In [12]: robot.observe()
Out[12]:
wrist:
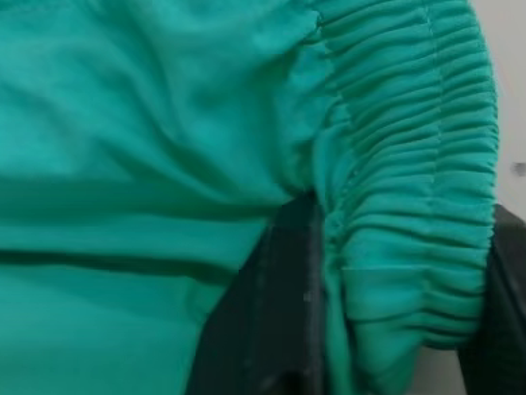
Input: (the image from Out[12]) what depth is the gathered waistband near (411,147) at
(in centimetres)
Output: 7.4
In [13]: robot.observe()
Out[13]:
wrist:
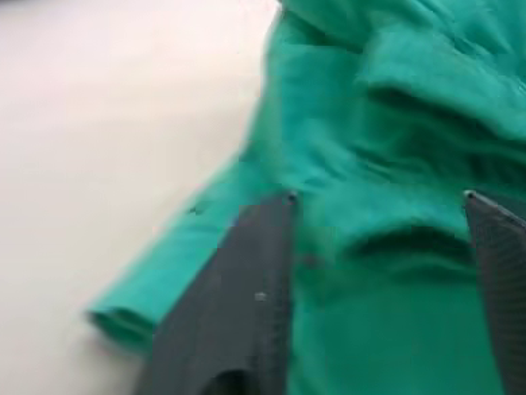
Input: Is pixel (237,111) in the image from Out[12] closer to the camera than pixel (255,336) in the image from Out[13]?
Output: No
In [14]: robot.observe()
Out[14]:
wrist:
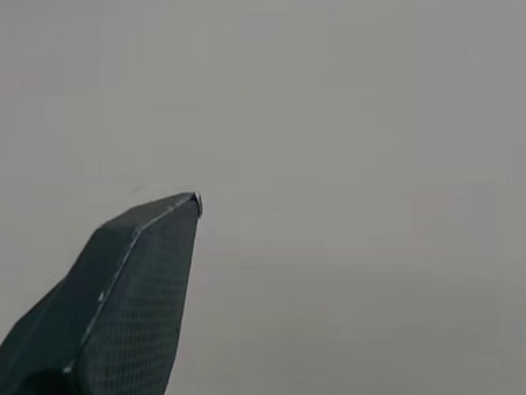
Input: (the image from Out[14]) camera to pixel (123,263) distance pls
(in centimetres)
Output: 7.0
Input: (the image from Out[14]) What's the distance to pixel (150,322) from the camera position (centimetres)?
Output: 7.6
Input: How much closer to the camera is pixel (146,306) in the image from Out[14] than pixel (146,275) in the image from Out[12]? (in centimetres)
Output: 2.6
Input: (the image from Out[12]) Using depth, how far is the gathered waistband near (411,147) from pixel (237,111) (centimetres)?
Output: 3.0
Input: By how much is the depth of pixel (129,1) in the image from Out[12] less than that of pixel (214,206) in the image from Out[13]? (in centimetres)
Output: 7.0
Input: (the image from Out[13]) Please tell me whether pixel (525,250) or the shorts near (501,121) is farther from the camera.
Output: shorts near (501,121)
